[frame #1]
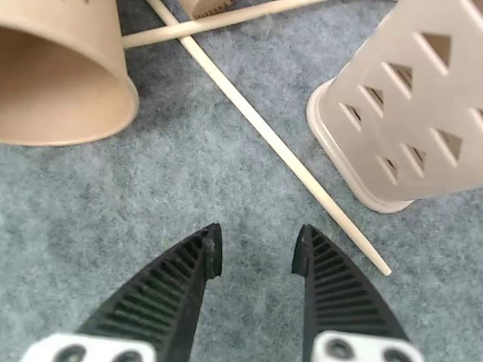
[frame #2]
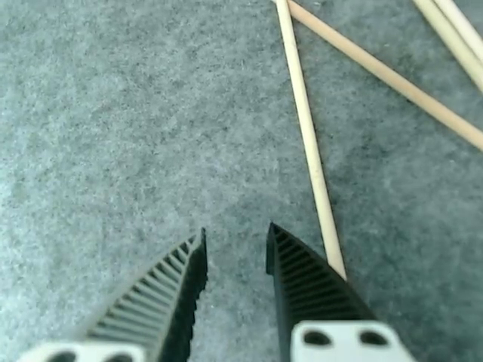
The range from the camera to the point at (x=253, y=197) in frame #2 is 148mm.
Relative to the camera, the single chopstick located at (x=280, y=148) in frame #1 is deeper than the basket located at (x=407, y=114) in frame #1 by 43mm.
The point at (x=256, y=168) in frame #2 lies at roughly 150mm from the camera.
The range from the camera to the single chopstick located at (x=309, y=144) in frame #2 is 146mm.
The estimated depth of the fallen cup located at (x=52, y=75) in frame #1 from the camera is 146mm.
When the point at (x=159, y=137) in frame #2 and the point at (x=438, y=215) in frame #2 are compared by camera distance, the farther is the point at (x=159, y=137) in frame #2.
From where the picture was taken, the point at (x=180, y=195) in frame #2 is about 153mm away.
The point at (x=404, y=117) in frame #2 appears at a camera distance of 144mm.
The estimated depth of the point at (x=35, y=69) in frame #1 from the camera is 146mm.
